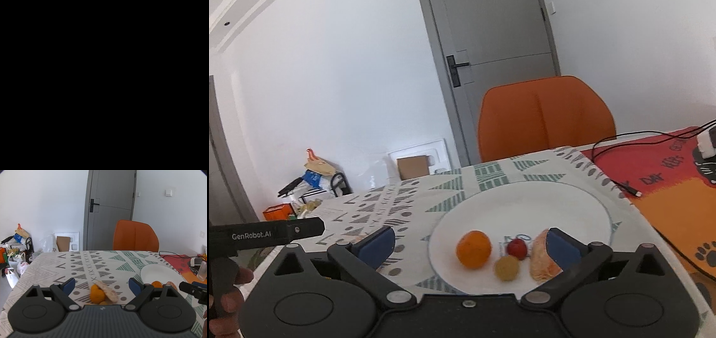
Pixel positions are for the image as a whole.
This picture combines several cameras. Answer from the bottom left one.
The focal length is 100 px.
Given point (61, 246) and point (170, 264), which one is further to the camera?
point (61, 246)

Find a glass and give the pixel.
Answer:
[202,272]

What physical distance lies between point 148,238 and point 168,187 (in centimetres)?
77.9

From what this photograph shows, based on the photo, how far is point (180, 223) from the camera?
0.71m

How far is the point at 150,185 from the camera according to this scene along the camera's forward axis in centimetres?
102.6

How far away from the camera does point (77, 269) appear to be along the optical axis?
346 millimetres

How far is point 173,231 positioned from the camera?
827 millimetres

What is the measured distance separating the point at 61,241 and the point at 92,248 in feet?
1.91

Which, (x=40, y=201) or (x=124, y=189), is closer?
(x=40, y=201)

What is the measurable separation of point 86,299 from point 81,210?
1514mm

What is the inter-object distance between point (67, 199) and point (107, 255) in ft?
4.47

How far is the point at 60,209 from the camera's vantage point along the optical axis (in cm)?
134.1

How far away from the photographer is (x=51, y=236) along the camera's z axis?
136.8 centimetres

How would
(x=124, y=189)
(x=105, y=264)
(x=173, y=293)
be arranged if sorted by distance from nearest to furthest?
(x=173, y=293) → (x=105, y=264) → (x=124, y=189)

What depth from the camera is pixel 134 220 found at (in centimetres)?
159.8

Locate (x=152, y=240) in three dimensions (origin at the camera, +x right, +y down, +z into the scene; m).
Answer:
(0.463, -0.146, 0.798)

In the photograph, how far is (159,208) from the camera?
3.235 feet

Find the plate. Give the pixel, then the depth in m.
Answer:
(161, 274), 0.336 m

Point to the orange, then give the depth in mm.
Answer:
[97,294], 221 mm

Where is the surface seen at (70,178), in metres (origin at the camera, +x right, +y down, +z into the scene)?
(-0.521, -1.272, 1.121)
